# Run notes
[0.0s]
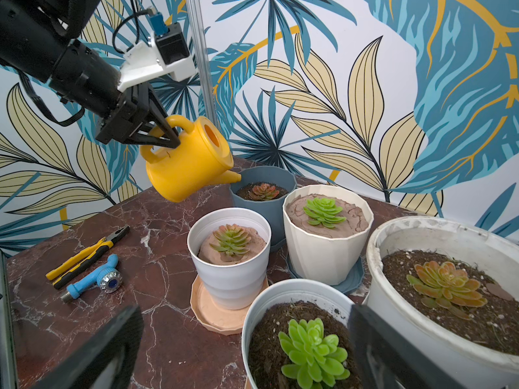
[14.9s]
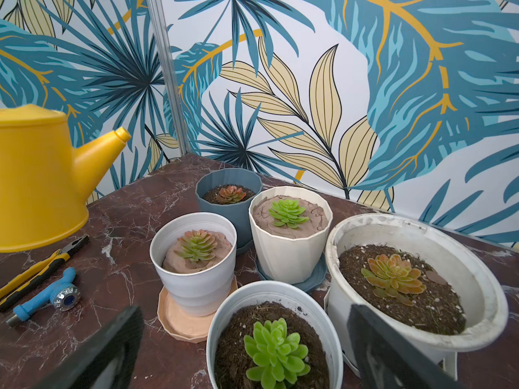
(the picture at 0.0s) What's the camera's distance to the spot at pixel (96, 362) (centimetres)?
~6.4 cm.
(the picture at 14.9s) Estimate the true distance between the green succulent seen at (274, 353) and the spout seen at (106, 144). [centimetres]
~27.3 cm.
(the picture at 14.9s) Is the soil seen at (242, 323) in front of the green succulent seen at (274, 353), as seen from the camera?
No.
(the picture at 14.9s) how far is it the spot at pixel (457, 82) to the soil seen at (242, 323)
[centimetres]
~54.0 cm.
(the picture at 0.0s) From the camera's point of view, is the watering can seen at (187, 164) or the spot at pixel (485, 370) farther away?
The watering can seen at (187, 164).
